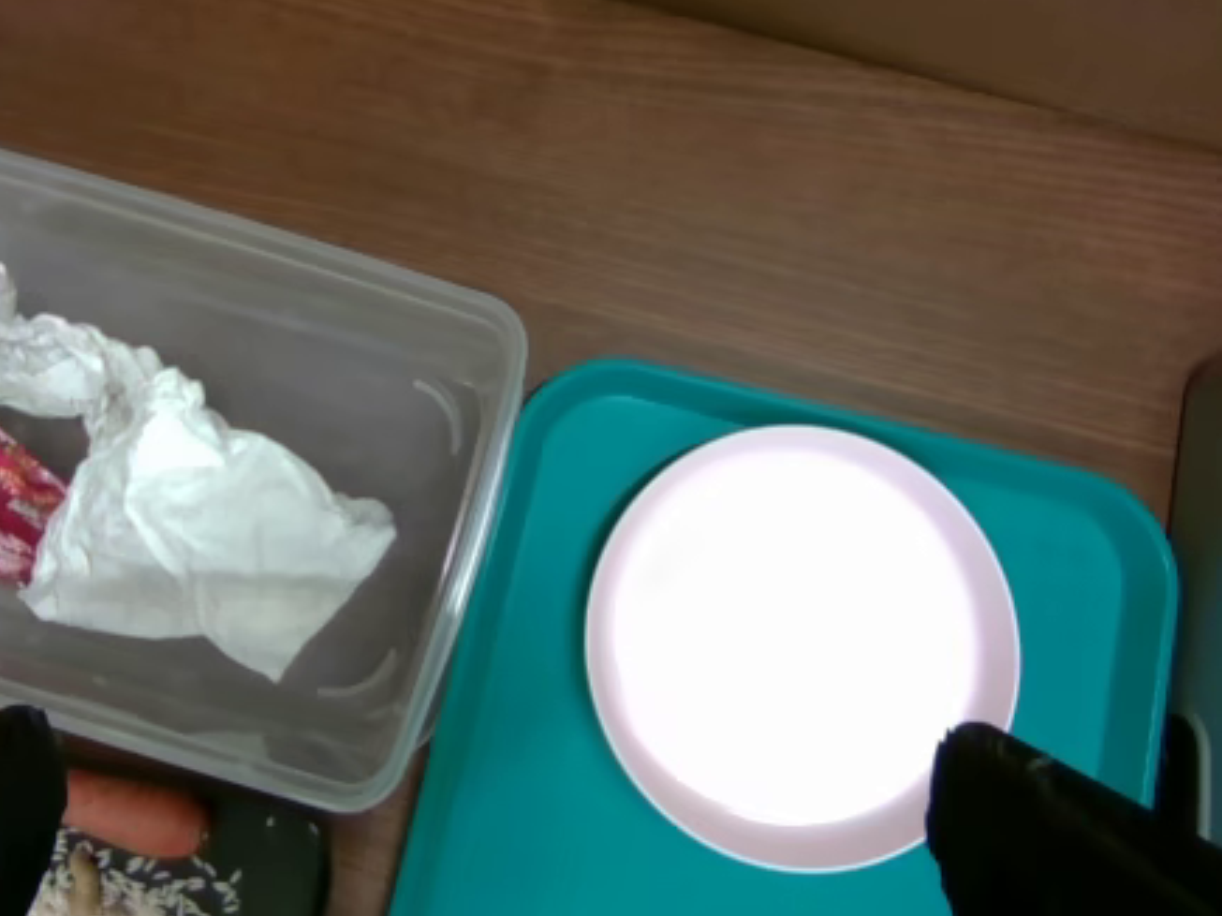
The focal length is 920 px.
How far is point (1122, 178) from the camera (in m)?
0.451
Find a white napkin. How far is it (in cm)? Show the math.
Pixel: (206, 543)
Edge pixels: (46, 620), (200, 389)
Apparent size = sqrt((200 - 46)**2 + (620 - 389)**2) = 278 px
Actual size ~ 10.8 cm
Depth = focal length * actual size / apparent size = 920 * 10.8 / 278 = 35.7 cm
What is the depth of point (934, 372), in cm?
43.3
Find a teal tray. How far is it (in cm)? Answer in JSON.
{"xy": [543, 855], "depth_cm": 39.3}
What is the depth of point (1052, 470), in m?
0.410
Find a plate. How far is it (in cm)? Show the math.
Pixel: (799, 616)
Edge pixels: (666, 813), (929, 473)
Apparent size = sqrt((929 - 666)**2 + (813 - 473)**2) = 430 px
Actual size ~ 18.7 cm
Depth = focal length * actual size / apparent size = 920 * 18.7 / 430 = 40.0 cm
